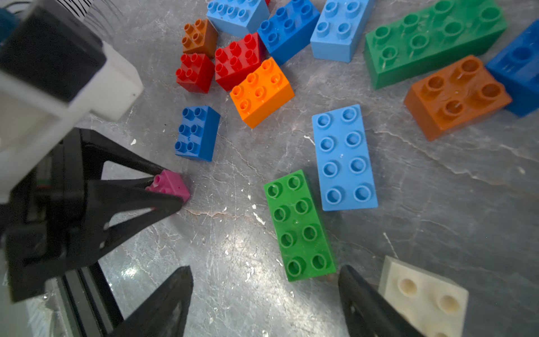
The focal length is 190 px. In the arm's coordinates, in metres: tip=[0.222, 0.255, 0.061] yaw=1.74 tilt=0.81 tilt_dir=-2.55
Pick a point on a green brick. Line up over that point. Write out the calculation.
Green brick: pixel (299, 226)
Where the gripper would land: (284, 263)
Offset right in the picture ≈ 0.010 m
Offset up in the picture ≈ 0.022 m
Picture right, in the arm's axes = (cos(yaw), sin(yaw)) = (cos(1.74), sin(1.74)) = (-0.168, 0.986)
Picture up, in the arm's axes = (-sin(yaw), cos(yaw)) = (-0.986, -0.168)
Move = offset right × picture right + offset up × picture up = 0.010 × (-0.168, 0.986) + 0.022 × (-0.986, -0.168) = (-0.023, 0.006) m
Goal = tip + move = (0.222, 0.255) + (-0.023, 0.006) = (0.199, 0.261) m
Length of the move = √((-0.023)² + 0.006²) = 0.024 m
Lined up to begin with (within 0.02 m)? 0.024 ≥ 0.02, so no
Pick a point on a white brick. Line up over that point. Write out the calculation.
White brick: pixel (423, 294)
Where the gripper would land: (284, 263)
Offset right in the picture ≈ 0.072 m
Offset up in the picture ≈ -0.007 m
Picture right, in the arm's axes = (cos(yaw), sin(yaw)) = (cos(1.74), sin(1.74)) = (-0.168, 0.986)
Picture up, in the arm's axes = (-sin(yaw), cos(yaw)) = (-0.986, -0.168)
Move = offset right × picture right + offset up × picture up = 0.072 × (-0.168, 0.986) + (-0.007) × (-0.986, -0.168) = (-0.005, 0.072) m
Goal = tip + move = (0.222, 0.255) + (-0.005, 0.072) = (0.217, 0.327) m
Length of the move = √((-0.005)² + 0.072²) = 0.072 m
Lined up to begin with (within 0.02 m)? 0.072 ≥ 0.02, so no
